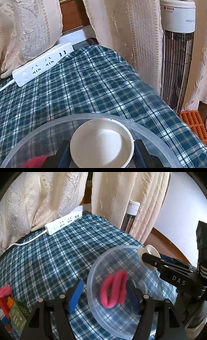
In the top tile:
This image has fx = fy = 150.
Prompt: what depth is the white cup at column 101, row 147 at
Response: 0.105 metres

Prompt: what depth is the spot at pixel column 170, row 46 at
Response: 0.434 metres

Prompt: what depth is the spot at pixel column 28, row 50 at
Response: 0.323 metres

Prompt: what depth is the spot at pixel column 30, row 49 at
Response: 0.325 metres

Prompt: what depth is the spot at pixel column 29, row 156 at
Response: 0.170 metres

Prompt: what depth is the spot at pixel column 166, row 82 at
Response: 0.537 metres

